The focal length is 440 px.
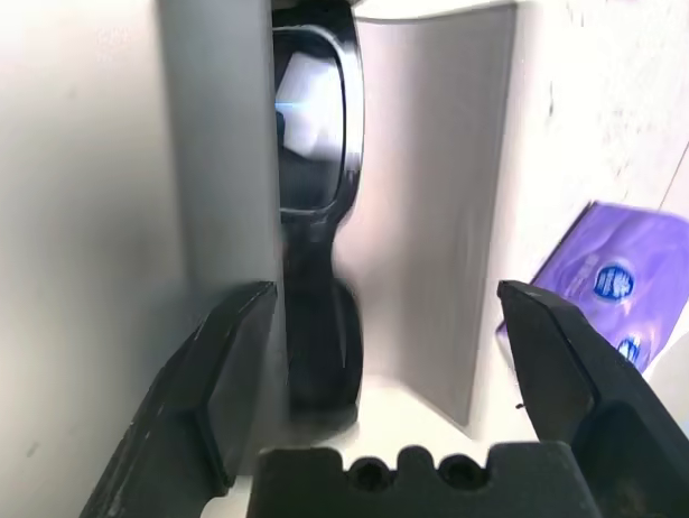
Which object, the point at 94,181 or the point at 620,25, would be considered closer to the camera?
the point at 94,181

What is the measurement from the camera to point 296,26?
0.429ft

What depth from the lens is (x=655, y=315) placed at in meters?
0.251

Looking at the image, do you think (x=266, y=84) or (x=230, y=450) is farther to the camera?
(x=266, y=84)

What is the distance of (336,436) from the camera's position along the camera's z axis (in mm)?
168

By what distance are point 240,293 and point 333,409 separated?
0.076 m

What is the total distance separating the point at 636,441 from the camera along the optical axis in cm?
7.2

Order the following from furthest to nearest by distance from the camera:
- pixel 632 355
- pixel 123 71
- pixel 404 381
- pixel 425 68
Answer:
pixel 632 355 > pixel 404 381 > pixel 425 68 > pixel 123 71

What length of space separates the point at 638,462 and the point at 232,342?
0.249 ft

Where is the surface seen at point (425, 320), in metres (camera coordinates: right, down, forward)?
(0.034, 0.025, 0.185)

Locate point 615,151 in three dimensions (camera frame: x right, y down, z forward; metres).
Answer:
(0.190, -0.075, 0.307)

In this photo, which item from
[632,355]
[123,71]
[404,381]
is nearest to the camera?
[123,71]

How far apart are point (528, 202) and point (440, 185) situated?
117mm

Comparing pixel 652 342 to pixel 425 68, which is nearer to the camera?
pixel 425 68

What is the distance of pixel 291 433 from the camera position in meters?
0.157

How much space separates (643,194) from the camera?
0.363 meters

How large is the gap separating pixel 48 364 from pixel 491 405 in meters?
0.267

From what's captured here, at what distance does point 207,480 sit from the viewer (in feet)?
0.274

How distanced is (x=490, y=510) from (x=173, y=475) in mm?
50

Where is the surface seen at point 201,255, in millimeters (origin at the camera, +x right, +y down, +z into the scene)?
(-44, -1, 136)

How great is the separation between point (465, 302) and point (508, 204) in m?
0.100

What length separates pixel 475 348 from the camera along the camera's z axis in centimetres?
16.8

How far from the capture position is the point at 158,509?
67mm
